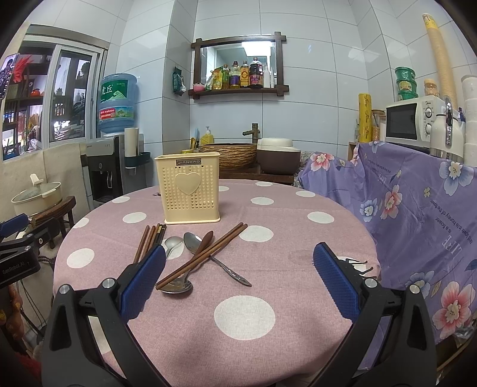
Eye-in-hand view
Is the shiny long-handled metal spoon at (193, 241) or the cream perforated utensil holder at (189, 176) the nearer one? The shiny long-handled metal spoon.
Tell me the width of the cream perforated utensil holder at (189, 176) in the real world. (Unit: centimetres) 13.1 centimetres.
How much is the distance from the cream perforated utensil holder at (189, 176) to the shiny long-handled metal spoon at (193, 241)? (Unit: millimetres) 137 millimetres.
